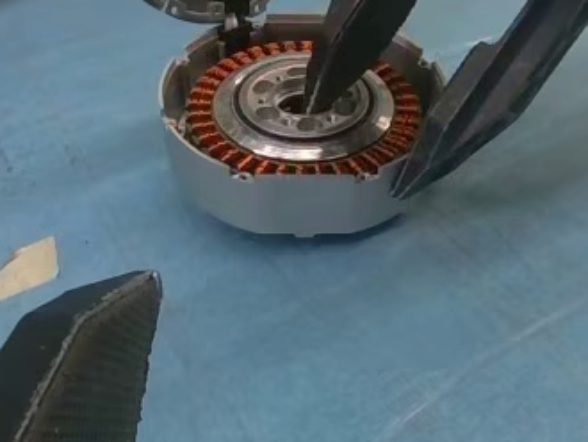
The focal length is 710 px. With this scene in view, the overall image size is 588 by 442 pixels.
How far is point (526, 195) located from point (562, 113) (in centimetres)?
5.2

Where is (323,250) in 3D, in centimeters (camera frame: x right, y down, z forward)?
(0.9, 0.9, 22.1)

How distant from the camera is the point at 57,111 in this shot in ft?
1.059

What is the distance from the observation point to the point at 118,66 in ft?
1.182

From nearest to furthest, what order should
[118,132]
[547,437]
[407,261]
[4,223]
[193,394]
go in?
[547,437] < [193,394] < [407,261] < [4,223] < [118,132]

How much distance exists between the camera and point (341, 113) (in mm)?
224

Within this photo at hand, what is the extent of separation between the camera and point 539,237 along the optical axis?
0.686 feet

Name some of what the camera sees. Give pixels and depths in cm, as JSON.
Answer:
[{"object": "motor housing", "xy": [298, 138], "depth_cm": 21.7}]

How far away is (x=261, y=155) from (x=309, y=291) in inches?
1.71

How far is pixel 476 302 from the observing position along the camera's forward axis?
0.194 m

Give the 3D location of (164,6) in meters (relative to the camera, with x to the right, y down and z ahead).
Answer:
(-0.043, -0.072, 0.238)

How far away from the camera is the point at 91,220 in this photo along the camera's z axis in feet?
0.831

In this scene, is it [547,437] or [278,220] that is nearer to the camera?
[547,437]

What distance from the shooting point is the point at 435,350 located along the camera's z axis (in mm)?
183

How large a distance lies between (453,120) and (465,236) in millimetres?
39

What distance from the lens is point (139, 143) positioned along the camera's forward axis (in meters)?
0.288

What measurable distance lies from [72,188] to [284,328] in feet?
0.388

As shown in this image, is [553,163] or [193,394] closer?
[193,394]
